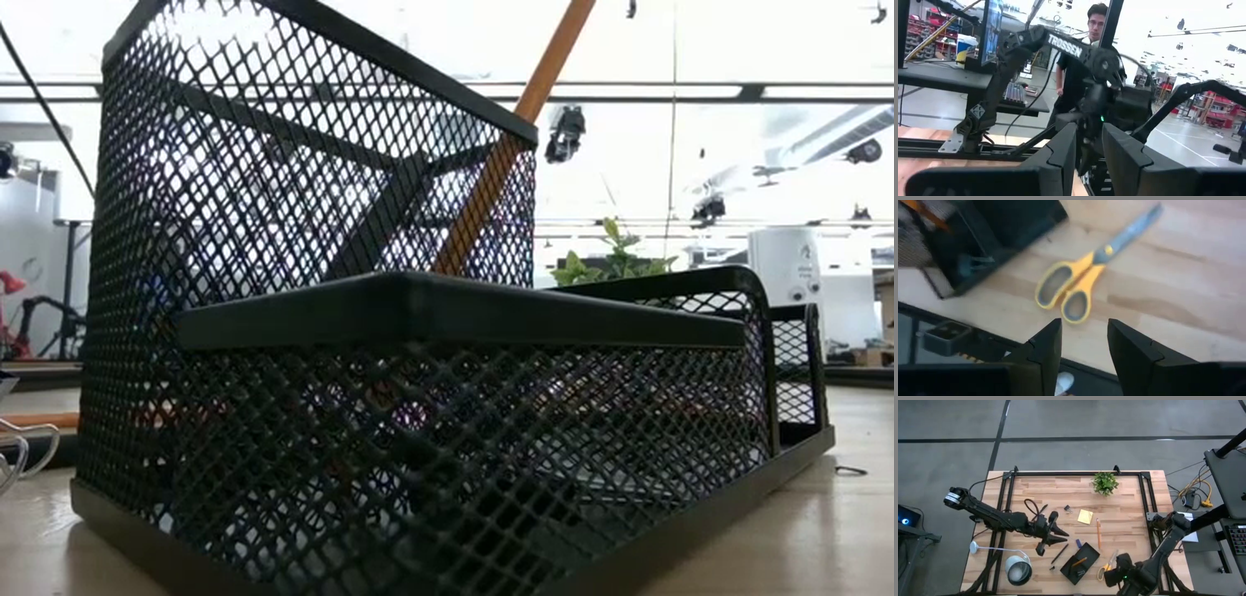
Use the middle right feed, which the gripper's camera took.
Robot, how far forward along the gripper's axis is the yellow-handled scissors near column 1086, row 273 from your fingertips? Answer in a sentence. Along the gripper's pointing direction, the yellow-handled scissors near column 1086, row 273 lies ahead of the fingertips by 0.132 metres.
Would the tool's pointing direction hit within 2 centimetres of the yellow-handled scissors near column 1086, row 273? Yes.
